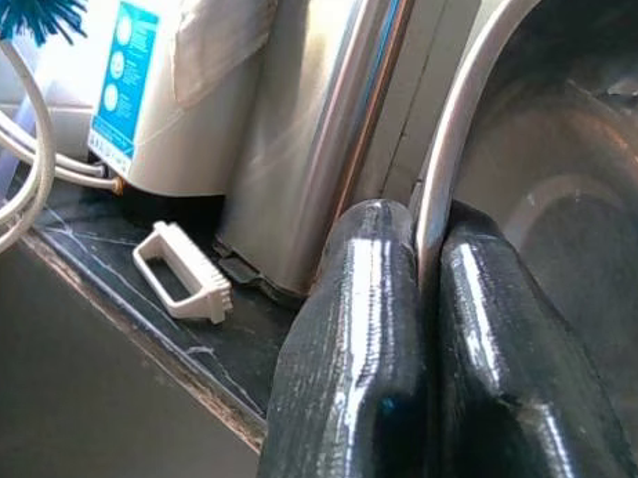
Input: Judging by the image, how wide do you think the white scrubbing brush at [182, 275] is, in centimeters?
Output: About 3.5 centimeters.
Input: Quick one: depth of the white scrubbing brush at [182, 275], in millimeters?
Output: About 331 millimeters.
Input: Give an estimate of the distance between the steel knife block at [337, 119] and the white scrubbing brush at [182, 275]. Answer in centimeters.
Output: About 13.4 centimeters.
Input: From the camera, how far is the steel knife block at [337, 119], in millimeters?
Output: About 344 millimeters.
